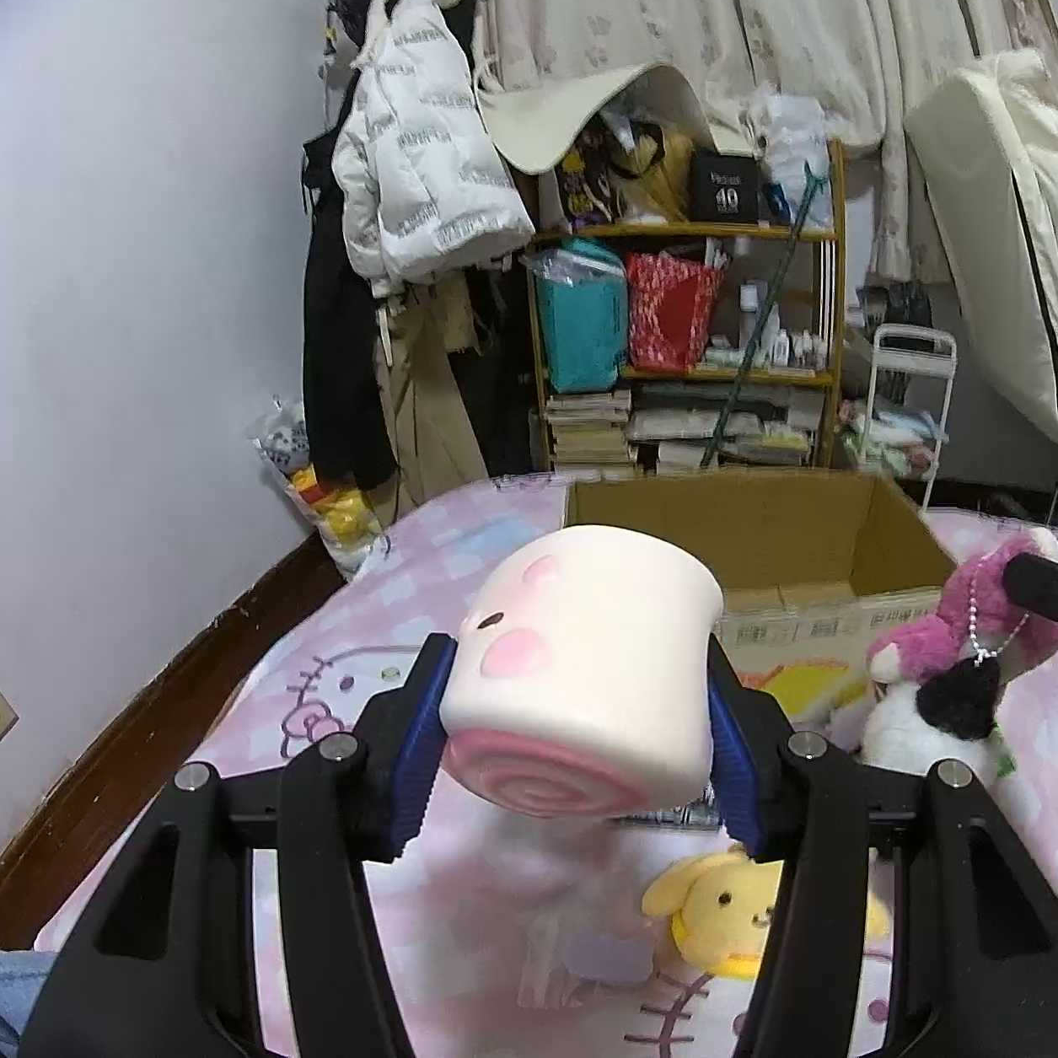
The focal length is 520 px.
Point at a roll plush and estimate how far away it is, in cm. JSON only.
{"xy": [588, 671], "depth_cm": 8.7}
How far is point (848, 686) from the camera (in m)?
0.269
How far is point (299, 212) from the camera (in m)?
1.005
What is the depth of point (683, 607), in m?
0.103
